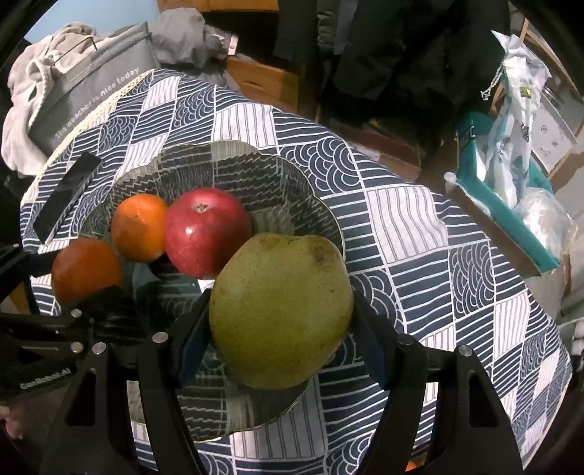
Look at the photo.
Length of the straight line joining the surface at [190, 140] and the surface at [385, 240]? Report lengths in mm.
242 millimetres

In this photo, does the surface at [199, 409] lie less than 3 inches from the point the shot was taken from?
no

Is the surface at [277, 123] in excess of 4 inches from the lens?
yes

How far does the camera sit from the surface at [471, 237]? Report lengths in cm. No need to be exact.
18 centimetres

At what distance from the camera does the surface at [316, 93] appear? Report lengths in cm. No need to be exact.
63 centimetres

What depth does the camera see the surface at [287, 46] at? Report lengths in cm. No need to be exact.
38 centimetres

